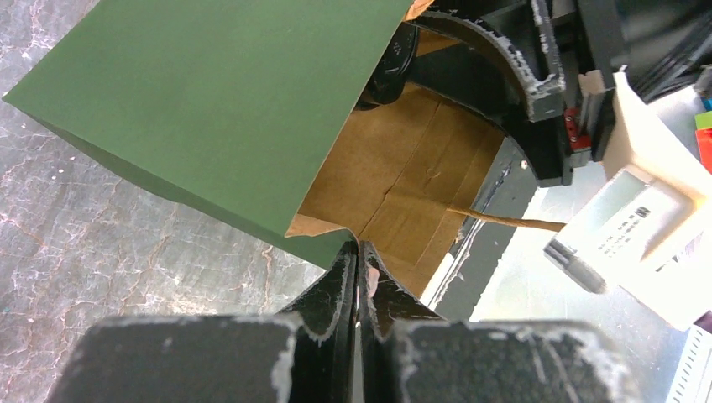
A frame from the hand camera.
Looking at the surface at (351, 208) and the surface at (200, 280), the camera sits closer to the surface at (351, 208).
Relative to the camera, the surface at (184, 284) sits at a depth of 32.6cm.
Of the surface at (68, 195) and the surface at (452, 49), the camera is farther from the surface at (68, 195).
